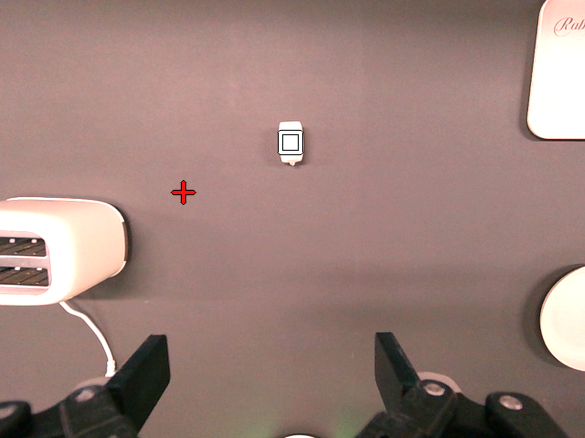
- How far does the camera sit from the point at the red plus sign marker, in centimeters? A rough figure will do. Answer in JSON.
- {"answer_cm": 61}
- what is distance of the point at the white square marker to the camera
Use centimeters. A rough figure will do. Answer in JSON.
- {"answer_cm": 56}
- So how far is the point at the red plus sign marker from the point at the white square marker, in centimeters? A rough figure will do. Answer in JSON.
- {"answer_cm": 21}
